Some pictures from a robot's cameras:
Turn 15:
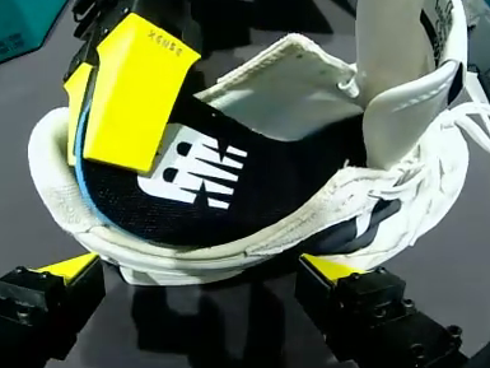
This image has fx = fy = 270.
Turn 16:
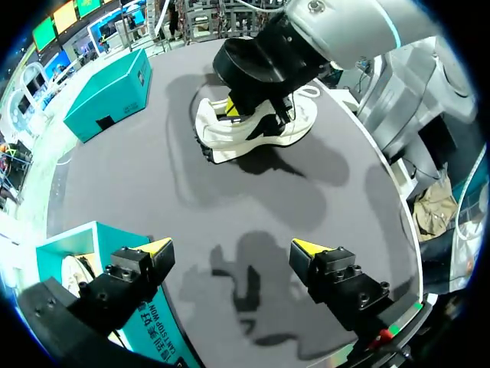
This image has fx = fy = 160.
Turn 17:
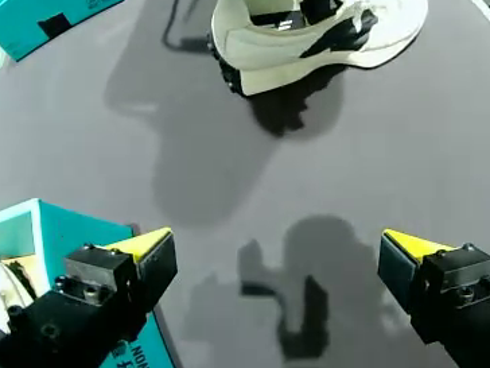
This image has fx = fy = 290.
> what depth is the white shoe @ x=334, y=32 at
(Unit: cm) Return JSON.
{"estimate_cm": 24.8}
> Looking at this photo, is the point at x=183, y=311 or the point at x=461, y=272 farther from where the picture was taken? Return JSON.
{"estimate": "point at x=183, y=311"}
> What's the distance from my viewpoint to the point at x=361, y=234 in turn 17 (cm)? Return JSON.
{"estimate_cm": 26.2}
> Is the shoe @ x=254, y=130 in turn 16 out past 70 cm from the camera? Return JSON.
{"estimate": false}
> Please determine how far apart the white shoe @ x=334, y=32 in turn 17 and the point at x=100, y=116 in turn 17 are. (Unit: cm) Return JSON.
{"estimate_cm": 31.3}
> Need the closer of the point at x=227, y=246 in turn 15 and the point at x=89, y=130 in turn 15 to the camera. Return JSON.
{"estimate": "point at x=89, y=130 in turn 15"}
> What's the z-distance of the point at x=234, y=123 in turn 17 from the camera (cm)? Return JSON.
{"estimate_cm": 31.2}
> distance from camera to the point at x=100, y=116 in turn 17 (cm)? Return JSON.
{"estimate_cm": 34.7}
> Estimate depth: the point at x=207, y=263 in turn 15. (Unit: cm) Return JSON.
{"estimate_cm": 10.1}
